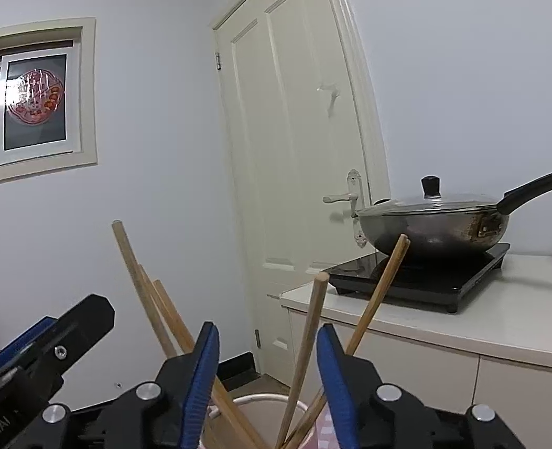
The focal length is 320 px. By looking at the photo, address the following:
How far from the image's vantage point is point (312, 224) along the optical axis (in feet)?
4.094

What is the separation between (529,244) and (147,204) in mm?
1514

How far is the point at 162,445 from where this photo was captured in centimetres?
5.7

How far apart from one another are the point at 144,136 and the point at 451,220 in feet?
4.714

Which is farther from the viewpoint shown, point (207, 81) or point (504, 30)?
point (207, 81)

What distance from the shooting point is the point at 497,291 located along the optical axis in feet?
1.458

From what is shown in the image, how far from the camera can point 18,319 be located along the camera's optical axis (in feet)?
3.554

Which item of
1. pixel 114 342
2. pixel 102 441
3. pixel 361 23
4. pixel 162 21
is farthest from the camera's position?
pixel 162 21

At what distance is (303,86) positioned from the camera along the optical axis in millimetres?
1161

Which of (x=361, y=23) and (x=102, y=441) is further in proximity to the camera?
(x=361, y=23)

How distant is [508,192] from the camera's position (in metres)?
0.386

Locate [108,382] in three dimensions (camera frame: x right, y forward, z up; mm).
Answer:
(-820, 1298, -758)

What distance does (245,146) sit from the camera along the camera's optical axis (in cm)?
153.3

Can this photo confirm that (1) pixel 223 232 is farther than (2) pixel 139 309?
Yes

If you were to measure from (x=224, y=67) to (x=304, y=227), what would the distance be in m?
0.979

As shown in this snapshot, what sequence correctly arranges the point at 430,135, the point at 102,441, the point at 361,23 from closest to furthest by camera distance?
the point at 102,441, the point at 430,135, the point at 361,23

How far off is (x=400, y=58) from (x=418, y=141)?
259 mm

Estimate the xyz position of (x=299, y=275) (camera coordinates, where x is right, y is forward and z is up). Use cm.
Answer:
(9.8, 136.0, -21.4)

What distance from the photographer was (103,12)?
1.324 metres

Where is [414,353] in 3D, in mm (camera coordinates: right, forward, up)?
(189, 386, -170)

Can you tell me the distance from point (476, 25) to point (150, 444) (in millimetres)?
973

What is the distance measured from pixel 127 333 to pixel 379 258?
1266 millimetres

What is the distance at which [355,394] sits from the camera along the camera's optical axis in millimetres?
74
